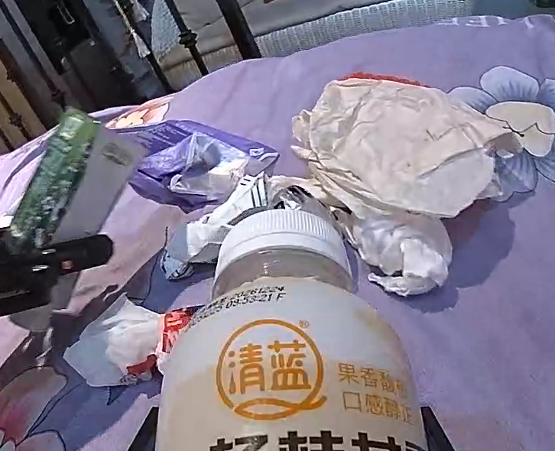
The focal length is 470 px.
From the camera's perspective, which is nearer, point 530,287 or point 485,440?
point 485,440

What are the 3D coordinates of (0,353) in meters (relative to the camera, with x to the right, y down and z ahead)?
(-0.218, 0.091, 0.312)

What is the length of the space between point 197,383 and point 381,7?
4.527ft

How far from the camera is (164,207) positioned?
38.9 cm

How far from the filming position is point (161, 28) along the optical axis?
5.471 feet

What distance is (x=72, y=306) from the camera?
1.073ft

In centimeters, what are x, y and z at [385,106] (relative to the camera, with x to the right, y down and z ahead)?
(6.5, -7.4, 27.7)

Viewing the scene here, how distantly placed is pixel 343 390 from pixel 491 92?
1.019 feet

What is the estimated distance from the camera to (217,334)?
97 mm

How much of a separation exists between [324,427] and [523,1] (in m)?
2.503

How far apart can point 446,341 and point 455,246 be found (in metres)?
0.064

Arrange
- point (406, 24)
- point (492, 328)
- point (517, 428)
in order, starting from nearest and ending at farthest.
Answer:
point (517, 428) → point (492, 328) → point (406, 24)

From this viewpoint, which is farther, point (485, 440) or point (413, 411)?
point (485, 440)

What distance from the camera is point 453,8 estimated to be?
118.1 cm

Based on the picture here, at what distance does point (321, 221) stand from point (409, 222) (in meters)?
0.106

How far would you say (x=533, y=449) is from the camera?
0.135 meters

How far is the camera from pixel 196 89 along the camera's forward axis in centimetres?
53.4

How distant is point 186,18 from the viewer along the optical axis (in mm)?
1738

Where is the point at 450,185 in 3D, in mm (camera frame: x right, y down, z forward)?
(86, -22, 225)

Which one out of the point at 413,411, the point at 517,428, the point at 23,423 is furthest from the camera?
the point at 23,423

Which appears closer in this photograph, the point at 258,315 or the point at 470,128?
the point at 258,315

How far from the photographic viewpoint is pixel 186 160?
36.1 centimetres

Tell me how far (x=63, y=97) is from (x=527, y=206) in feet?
4.278
